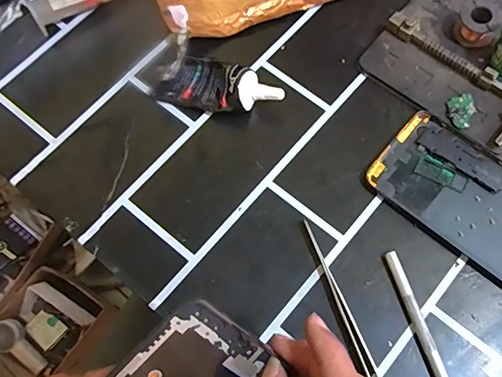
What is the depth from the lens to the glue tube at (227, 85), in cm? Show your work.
Opposite edges: (162, 76), (283, 99)
Actual size across the line of sight ≈ 9.2 cm
Size in pixels = √((283 − 162)² + (99 − 76)²) = 123 px
Focal length ≈ 440 px
Distance from the camera = focal length × actual size / size in pixels = 440 × 9.2 / 123 = 32.9 cm
